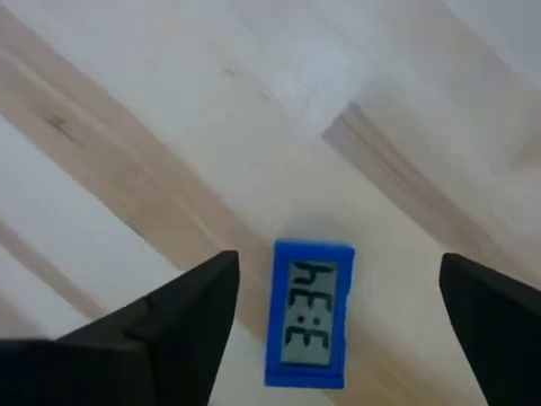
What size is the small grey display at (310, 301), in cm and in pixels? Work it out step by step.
Physical size ≈ 4.4 cm
Edges: (304, 363), (314, 262)
Apparent size = √((314 − 304)² + (363 − 262)²) = 101 px
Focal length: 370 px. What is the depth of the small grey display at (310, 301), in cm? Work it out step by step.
Distance from the camera = focal length × physical size ÷ apparent size = 370 × 4.4 ÷ 101 = 16.1 cm
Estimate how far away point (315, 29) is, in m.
0.173
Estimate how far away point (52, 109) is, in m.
0.166
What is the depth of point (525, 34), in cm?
17.8
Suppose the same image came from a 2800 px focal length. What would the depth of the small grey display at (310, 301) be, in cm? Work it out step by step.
Distance from the camera = focal length × physical size ÷ apparent size = 2800 × 4.4 ÷ 101 = 122.0 cm
